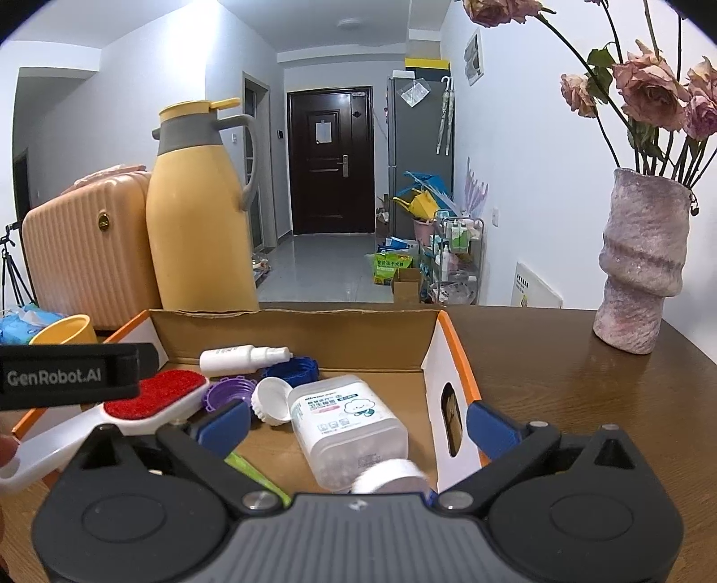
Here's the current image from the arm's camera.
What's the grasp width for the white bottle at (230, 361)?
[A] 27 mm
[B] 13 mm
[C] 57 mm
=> [A] 27 mm
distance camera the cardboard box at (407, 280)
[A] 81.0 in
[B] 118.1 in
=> [A] 81.0 in
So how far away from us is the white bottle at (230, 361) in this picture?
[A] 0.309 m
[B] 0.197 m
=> [A] 0.309 m
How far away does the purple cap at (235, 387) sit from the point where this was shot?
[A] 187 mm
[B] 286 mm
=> [B] 286 mm
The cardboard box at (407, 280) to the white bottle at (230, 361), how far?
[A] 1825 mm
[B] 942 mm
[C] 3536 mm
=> [A] 1825 mm
